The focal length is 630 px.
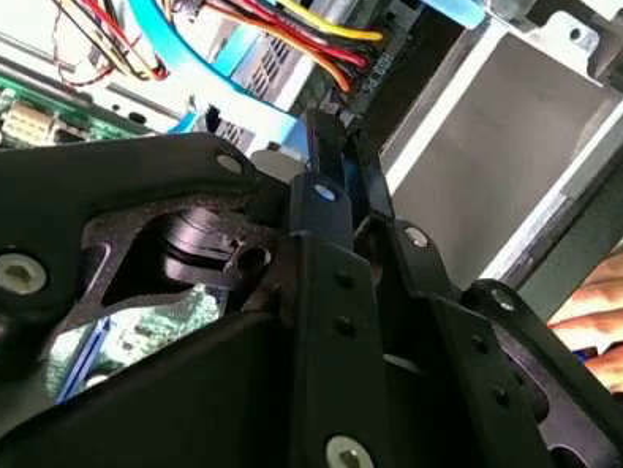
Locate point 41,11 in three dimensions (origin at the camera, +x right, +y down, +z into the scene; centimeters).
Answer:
(-12.4, -10.2, 27.7)

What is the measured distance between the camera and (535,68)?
0.24 m

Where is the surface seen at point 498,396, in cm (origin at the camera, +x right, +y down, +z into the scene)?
(2.6, 2.3, 8.9)

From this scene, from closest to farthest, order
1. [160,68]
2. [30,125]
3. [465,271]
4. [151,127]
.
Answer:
[465,271], [160,68], [30,125], [151,127]

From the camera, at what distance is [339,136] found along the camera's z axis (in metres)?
0.15

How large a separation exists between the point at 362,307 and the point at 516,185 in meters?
0.15

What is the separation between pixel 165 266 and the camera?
108 millimetres

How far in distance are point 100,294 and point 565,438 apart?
7.9cm

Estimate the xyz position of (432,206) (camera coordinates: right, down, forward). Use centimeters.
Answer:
(5.2, -1.2, 27.4)

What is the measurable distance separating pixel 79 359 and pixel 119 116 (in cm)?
15.3

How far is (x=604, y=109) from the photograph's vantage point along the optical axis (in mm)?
178

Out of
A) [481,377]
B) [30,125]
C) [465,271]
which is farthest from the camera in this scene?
[30,125]

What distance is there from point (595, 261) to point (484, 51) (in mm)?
73

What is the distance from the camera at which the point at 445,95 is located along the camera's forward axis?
6.89 inches

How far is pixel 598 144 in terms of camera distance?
177 millimetres

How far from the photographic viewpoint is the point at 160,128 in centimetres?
31.6

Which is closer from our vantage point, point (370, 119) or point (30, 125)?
point (370, 119)

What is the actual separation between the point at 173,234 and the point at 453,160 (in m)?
0.19

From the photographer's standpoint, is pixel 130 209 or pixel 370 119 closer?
pixel 130 209

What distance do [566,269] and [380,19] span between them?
0.09 m

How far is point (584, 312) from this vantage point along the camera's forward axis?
42.6cm

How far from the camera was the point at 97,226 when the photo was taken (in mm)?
85
